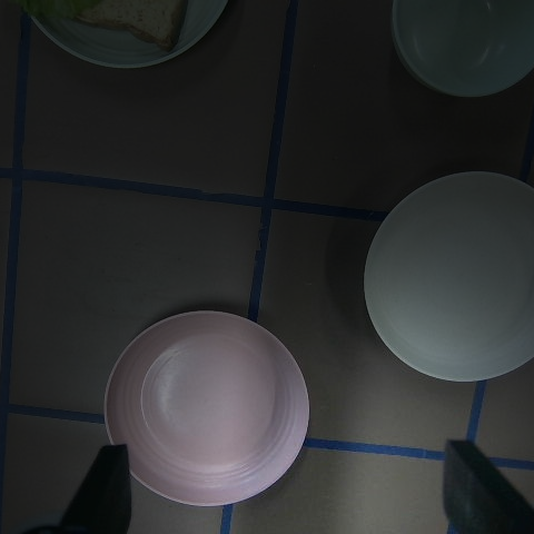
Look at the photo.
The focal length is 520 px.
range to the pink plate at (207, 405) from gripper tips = 38.5 centimetres
